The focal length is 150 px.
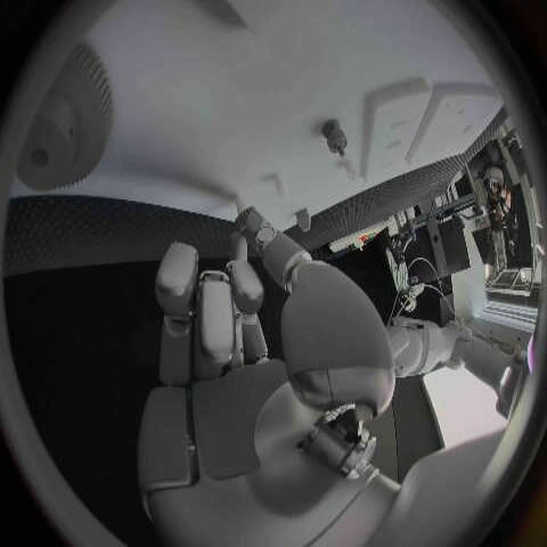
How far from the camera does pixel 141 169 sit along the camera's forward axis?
0.067 metres

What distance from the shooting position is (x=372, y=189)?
0.213 m

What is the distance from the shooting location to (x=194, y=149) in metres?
0.075

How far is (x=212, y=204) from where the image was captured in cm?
13.6

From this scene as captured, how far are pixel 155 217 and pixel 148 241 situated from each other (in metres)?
0.049

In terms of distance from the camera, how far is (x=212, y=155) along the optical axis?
0.084 meters

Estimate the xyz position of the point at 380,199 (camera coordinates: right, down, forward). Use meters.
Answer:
(0.244, -0.129, 0.272)

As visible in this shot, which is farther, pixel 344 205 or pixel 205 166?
pixel 344 205

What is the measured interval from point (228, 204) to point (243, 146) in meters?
0.065

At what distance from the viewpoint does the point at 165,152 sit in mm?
66

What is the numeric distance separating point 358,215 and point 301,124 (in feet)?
1.123

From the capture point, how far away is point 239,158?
9.6cm

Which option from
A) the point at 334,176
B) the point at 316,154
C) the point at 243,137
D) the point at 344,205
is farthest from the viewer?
the point at 344,205

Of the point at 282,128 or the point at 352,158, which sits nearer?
the point at 282,128

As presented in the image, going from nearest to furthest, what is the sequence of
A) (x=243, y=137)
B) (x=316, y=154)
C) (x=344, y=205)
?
(x=243, y=137)
(x=316, y=154)
(x=344, y=205)

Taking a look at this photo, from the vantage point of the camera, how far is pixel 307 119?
7.7 cm

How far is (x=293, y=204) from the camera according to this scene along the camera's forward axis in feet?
0.626

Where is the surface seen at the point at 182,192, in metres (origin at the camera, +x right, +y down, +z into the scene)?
(-0.069, -0.052, 0.104)

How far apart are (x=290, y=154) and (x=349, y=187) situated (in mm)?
124

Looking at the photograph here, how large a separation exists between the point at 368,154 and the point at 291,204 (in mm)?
104

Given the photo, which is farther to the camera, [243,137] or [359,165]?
[359,165]

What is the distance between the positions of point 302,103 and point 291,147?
0.033 m

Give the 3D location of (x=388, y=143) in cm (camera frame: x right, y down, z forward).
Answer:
(10.8, -9.5, 9.5)
